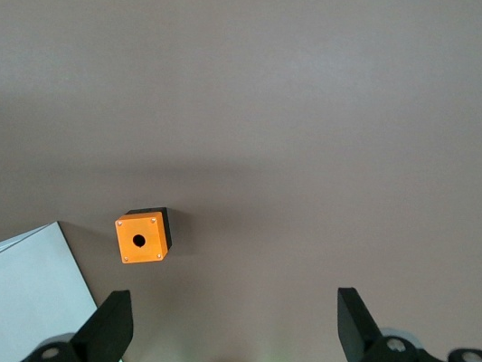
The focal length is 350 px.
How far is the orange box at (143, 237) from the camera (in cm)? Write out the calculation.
Actual span ≈ 9.0 cm
Edge pixels: (140, 210), (147, 261)
Span in pixels = √((147 - 140)² + (261 - 210)²) = 51 px
Distance = focal length · actual span / span in pixels = 350 · 9.0 / 51 = 61.8 cm
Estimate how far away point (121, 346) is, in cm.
13.6
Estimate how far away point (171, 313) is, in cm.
69.0
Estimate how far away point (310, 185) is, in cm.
63.6
